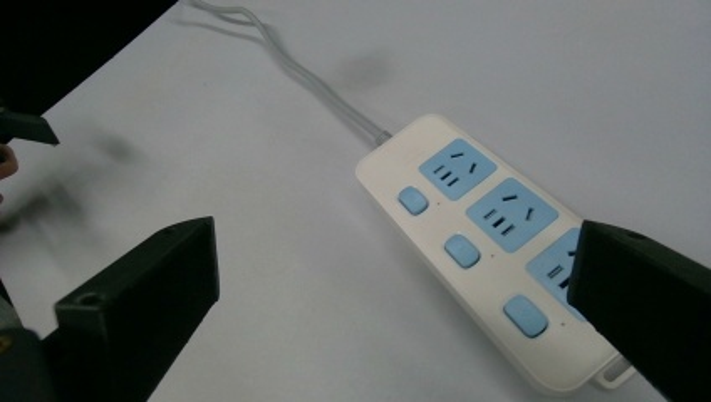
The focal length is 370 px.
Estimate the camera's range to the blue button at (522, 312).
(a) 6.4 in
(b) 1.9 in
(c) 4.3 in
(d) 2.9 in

(a) 6.4 in

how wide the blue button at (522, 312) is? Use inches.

0.5 in.

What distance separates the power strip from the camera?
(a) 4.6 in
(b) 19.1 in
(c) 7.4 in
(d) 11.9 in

(c) 7.4 in

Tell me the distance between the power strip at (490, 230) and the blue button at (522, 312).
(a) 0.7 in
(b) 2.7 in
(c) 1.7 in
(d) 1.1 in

(c) 1.7 in

